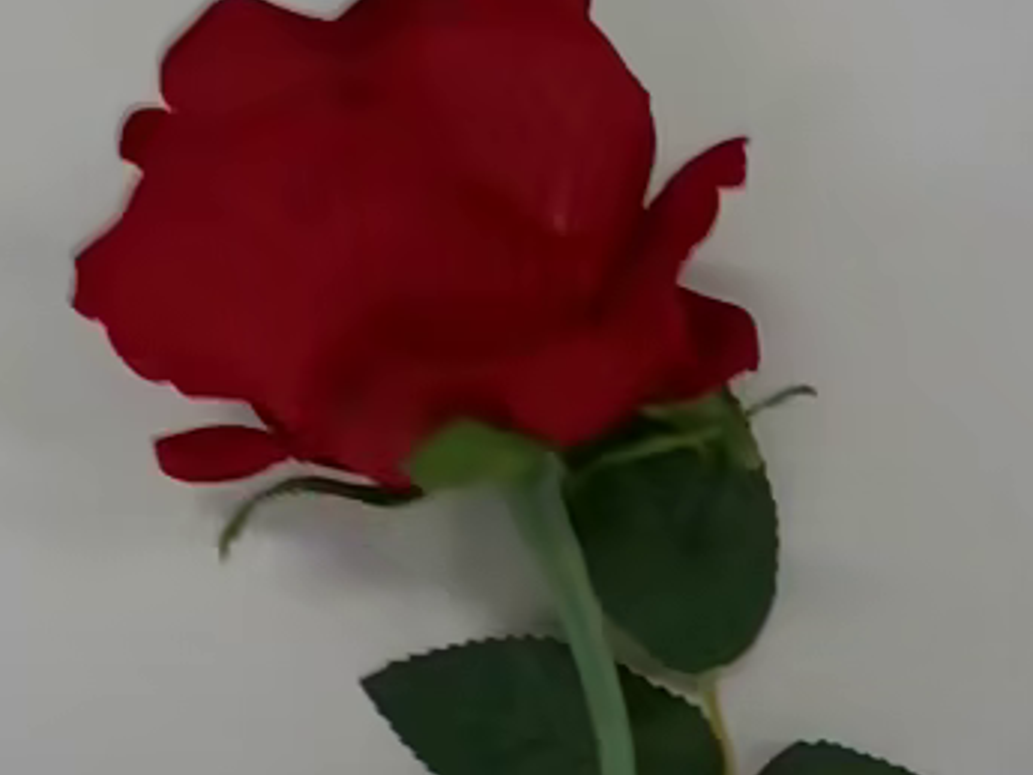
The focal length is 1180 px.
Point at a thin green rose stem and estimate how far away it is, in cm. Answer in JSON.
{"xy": [540, 513], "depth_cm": 16.2}
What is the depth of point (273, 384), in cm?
13.8
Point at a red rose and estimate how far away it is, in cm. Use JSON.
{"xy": [366, 231], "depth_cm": 13.0}
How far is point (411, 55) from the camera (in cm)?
13.7
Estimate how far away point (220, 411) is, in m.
0.192
